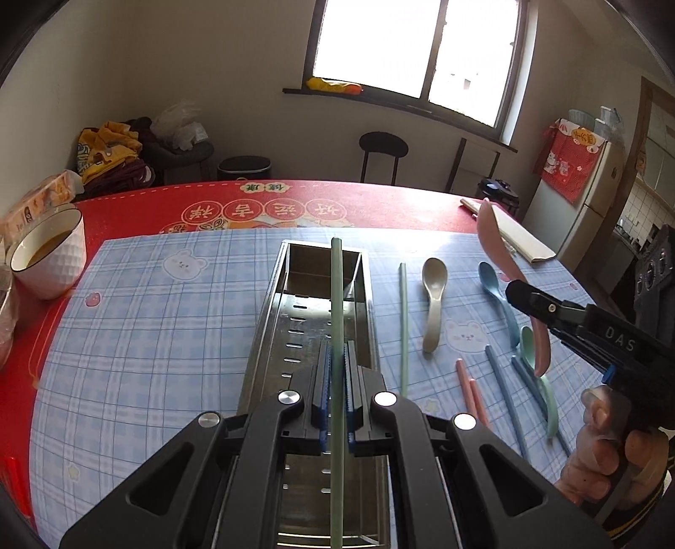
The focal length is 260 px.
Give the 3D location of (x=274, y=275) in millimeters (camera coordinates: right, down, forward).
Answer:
(-58, -6, 242)

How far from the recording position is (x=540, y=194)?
4.599ft

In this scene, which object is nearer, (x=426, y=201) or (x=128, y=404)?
(x=128, y=404)

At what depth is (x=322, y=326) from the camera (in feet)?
0.837

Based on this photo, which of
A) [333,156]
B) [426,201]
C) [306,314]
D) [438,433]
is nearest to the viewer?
[438,433]

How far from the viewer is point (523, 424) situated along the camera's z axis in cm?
18.7

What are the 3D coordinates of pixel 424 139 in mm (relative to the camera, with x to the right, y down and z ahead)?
(486, -778, 1216)

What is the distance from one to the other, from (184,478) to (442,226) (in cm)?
52.9

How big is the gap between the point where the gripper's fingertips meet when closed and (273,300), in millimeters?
107

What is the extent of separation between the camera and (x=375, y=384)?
0.298 feet

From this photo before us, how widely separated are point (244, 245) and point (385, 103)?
3.746ft

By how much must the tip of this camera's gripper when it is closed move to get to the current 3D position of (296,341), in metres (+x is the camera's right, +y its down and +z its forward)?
(-0.037, 0.022, 0.107)

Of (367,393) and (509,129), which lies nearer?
(367,393)

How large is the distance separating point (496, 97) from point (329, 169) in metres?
1.359

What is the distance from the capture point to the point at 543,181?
1.355 metres

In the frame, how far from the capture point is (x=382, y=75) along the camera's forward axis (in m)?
1.053

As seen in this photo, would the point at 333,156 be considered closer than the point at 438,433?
No

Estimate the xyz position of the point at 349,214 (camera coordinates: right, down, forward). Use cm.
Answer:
(2.4, -11.6, 44.6)

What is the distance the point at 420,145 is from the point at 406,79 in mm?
408

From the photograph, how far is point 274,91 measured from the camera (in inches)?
35.53

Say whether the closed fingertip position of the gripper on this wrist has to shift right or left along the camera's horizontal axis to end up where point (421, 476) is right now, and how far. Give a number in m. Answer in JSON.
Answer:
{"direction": "right", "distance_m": 0.020}

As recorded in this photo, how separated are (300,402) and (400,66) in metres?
1.572

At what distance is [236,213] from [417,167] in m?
1.243

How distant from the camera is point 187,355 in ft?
0.666

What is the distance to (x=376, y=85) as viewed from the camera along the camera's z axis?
42.95 inches

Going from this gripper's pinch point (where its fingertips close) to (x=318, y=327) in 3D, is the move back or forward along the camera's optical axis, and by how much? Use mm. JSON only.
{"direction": "forward", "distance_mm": 124}

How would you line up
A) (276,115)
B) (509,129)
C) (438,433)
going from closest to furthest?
(438,433), (276,115), (509,129)
